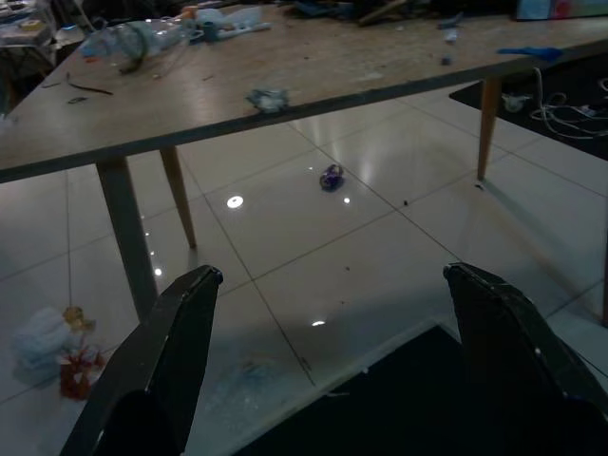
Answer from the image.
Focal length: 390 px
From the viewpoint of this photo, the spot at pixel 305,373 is 94 cm away.
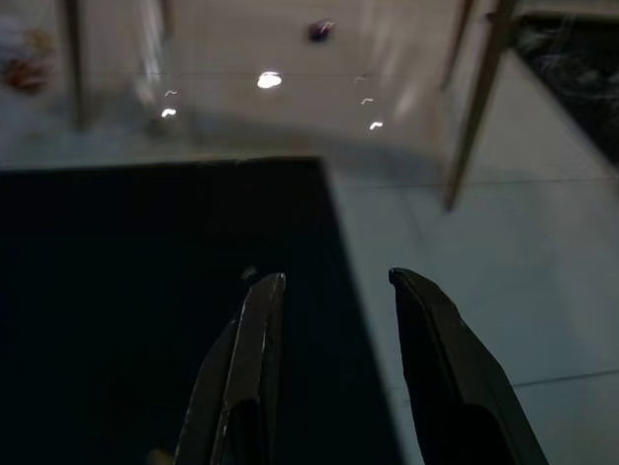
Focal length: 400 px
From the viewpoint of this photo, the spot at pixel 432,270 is 95 cm away.
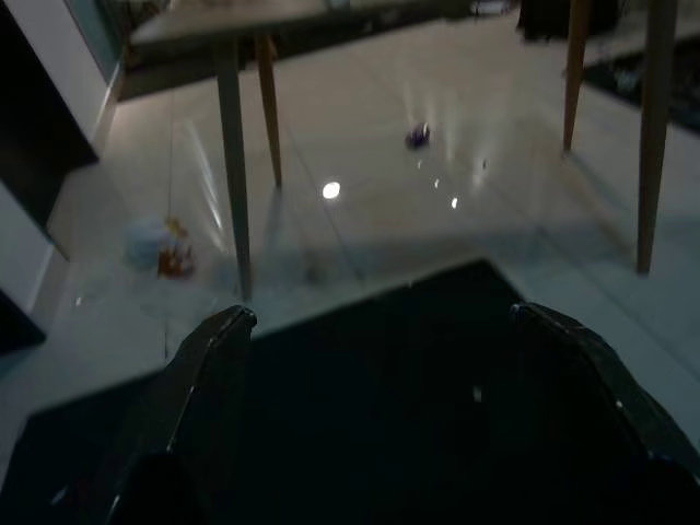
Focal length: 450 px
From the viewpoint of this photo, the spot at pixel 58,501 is 87 cm away.
